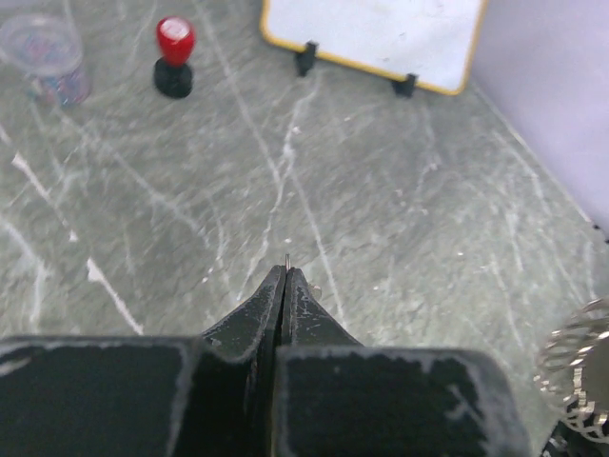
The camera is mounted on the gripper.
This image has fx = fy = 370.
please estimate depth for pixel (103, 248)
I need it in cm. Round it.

Approximately 32 cm.

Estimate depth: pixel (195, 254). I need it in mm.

Approximately 351 mm.

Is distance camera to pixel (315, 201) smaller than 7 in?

No.

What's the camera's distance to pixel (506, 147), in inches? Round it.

Depth: 23 in.

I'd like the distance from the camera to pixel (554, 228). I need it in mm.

About 544 mm.

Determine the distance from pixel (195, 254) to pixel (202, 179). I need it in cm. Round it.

About 8 cm, straight-line.

